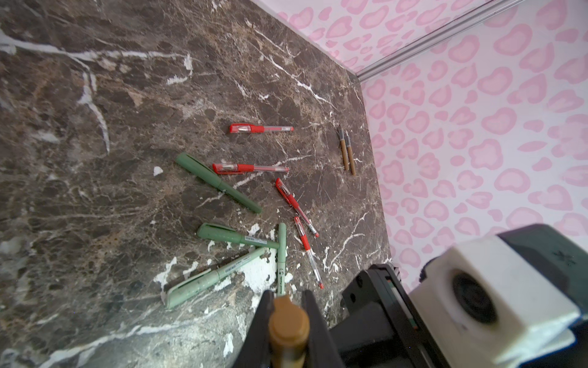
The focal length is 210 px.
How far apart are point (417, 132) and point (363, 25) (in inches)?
15.33

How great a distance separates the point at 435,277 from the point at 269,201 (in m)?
0.263

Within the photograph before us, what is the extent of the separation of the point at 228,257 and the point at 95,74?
0.230 metres

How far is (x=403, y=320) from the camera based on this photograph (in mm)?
126

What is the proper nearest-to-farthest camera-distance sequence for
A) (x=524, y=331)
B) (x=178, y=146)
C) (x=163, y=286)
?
(x=524, y=331) → (x=163, y=286) → (x=178, y=146)

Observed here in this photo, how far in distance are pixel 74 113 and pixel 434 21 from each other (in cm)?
85.6

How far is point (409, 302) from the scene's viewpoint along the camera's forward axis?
13.7 centimetres

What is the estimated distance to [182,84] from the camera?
0.261m

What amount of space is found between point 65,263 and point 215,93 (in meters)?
0.236

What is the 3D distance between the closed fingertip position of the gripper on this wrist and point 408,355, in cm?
7.9

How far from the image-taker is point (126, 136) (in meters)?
0.209

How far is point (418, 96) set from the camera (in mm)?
723

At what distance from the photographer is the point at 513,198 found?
1.984ft

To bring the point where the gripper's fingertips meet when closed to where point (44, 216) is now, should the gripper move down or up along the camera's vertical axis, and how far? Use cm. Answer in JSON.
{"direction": "up", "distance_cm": 2.7}

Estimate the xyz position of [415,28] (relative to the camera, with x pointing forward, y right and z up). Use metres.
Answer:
(0.620, 0.392, 0.439)

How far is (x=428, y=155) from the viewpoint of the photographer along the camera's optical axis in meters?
0.723

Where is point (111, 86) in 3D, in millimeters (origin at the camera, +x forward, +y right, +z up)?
(205, -174, 91)

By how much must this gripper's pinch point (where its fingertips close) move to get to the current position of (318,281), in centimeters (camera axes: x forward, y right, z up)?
(31.5, 6.4, -13.1)

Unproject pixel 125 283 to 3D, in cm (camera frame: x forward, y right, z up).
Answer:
(19.2, -15.0, -8.7)

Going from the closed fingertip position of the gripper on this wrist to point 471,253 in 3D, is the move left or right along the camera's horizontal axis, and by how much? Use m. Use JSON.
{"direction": "right", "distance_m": 0.078}

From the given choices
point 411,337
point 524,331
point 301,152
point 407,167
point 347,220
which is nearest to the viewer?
point 524,331

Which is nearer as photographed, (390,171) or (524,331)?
(524,331)

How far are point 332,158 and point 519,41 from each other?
600 mm

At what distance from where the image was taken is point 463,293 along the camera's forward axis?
9.3 centimetres

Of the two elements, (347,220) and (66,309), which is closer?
(66,309)

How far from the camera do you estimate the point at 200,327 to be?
0.773 ft

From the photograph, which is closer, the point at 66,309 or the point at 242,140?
the point at 66,309
